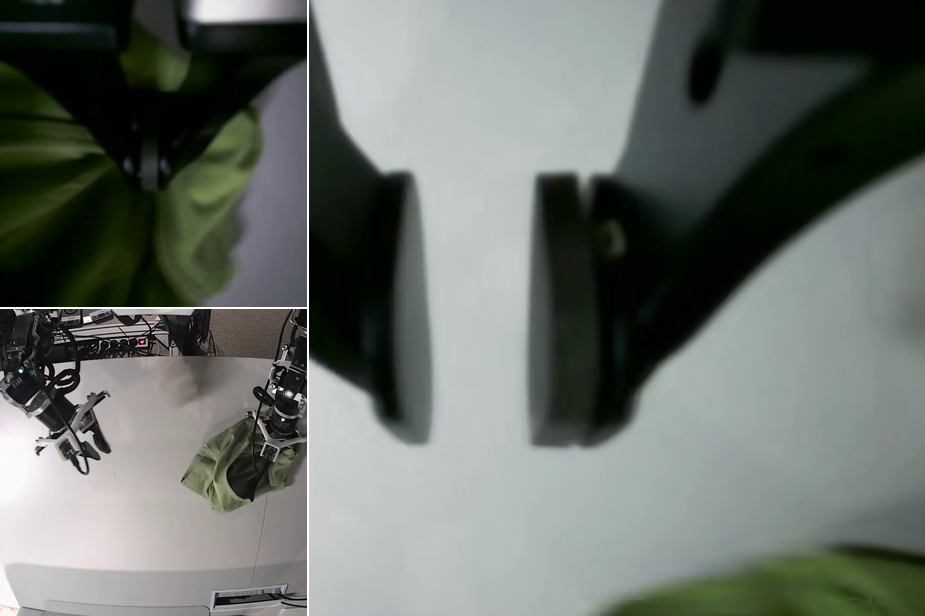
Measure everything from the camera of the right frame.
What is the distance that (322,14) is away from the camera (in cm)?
20.9

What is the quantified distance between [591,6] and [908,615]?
0.28 metres

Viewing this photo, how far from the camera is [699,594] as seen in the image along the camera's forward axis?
11.83 inches

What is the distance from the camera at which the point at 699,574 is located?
0.30m

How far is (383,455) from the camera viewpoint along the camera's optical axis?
10.27 inches

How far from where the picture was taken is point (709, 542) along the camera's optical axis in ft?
0.96

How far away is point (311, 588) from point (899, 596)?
0.26 metres

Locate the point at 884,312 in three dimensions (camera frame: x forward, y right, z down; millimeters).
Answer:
(267, 96, 2)

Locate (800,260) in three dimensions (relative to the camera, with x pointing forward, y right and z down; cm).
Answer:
(25.7, 6.5, -1.7)

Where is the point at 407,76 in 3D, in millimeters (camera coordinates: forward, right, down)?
(218, -72, -80)

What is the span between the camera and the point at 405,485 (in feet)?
0.88

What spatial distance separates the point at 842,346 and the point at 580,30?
5.95 inches

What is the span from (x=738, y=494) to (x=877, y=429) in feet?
0.19

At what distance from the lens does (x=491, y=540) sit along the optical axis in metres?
0.28

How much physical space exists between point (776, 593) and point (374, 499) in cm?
18.2

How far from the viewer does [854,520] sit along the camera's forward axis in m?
0.30

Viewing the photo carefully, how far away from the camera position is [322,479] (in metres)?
0.26

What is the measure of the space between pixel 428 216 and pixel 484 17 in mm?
69
